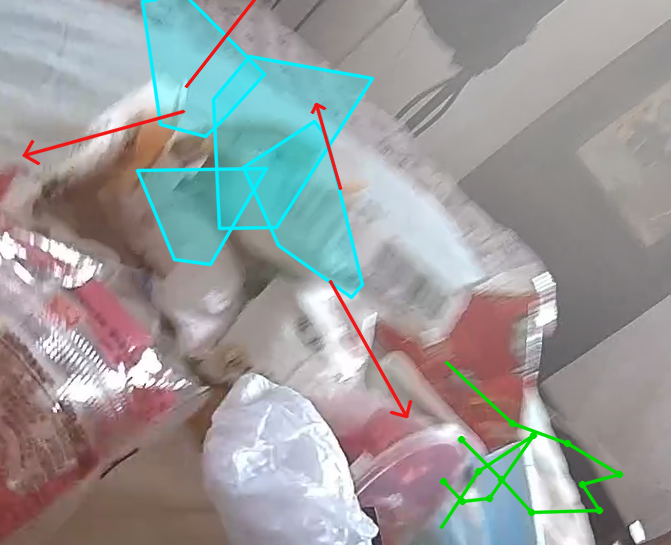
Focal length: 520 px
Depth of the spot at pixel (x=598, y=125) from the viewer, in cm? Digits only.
128
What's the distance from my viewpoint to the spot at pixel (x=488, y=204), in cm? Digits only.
141
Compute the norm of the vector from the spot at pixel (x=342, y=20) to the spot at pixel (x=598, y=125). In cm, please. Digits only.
95
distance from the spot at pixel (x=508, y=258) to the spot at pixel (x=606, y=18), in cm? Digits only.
87
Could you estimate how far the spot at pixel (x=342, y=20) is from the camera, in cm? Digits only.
172
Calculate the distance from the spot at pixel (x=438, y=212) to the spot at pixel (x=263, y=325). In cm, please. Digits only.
34
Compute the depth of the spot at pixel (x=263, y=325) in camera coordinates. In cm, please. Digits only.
15
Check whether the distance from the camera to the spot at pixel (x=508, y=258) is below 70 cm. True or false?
False.
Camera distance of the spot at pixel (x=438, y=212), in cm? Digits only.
46
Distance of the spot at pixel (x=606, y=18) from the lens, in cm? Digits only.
126
